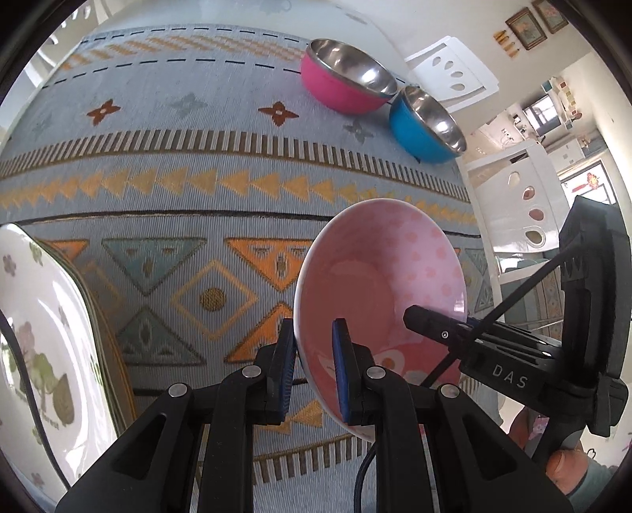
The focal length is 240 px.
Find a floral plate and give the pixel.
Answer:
[44,336]

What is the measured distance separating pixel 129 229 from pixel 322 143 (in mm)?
199

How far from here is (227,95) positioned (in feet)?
0.66

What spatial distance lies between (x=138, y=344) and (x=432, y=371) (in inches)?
7.83

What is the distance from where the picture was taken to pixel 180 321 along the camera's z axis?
0.14 m

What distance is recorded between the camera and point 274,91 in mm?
228

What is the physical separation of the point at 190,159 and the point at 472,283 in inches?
13.99

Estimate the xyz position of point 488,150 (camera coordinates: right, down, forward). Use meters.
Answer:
(2.926, -1.898, 2.948)

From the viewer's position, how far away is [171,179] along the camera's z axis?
0.16 m

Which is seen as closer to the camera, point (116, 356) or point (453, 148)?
point (116, 356)

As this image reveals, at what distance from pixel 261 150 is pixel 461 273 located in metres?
0.20

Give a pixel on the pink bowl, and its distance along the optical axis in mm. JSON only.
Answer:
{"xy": [389, 284], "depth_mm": 198}

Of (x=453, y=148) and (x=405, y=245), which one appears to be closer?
(x=405, y=245)

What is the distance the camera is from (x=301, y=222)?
19.8 cm

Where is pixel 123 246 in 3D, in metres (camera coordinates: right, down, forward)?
(-0.137, -0.013, 0.136)

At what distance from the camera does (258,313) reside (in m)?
0.17

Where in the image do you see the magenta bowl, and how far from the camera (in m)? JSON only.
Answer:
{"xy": [344, 85], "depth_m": 0.195}

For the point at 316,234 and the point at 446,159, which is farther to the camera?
the point at 446,159

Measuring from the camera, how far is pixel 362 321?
185 millimetres

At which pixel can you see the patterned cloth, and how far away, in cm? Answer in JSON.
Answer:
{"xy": [190, 190], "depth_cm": 16.6}

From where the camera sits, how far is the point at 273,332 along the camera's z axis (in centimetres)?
16.7
